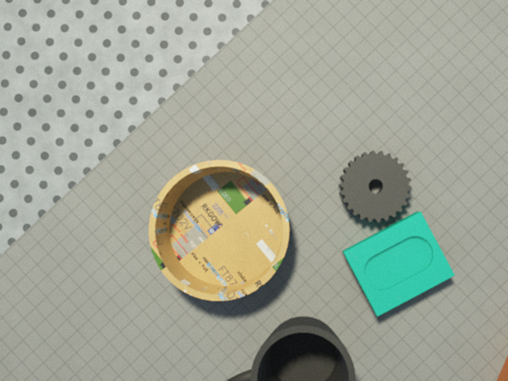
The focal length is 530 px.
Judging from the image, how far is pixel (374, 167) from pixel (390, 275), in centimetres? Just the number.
9

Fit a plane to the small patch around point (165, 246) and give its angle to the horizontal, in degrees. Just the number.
87

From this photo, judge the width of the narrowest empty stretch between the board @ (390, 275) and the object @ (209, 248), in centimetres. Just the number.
5

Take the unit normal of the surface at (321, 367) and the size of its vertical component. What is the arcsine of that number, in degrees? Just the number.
90

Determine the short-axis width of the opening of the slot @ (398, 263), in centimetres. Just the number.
3

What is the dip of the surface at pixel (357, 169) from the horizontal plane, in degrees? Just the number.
0

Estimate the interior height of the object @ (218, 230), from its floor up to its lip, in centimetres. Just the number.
4

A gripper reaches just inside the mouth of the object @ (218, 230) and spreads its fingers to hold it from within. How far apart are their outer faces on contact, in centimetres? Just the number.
10

